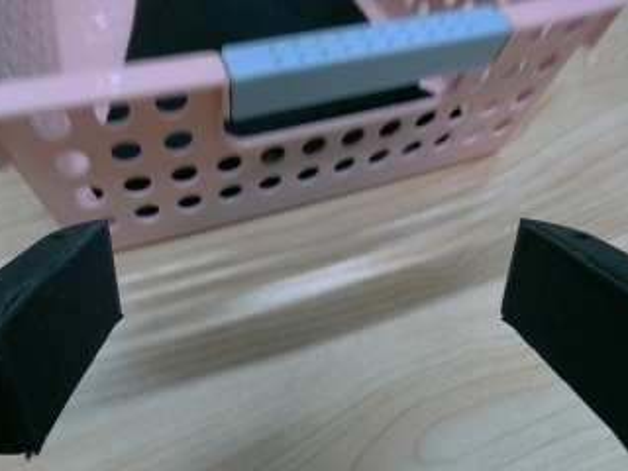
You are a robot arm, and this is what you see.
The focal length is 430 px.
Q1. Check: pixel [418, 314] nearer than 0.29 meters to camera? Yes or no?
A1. Yes

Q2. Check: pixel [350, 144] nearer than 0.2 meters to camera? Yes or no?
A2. Yes

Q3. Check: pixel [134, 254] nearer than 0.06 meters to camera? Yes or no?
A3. No

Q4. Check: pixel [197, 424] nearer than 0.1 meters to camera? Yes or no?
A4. No

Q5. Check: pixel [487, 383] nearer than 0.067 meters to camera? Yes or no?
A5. No

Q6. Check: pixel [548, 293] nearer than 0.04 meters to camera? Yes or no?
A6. No

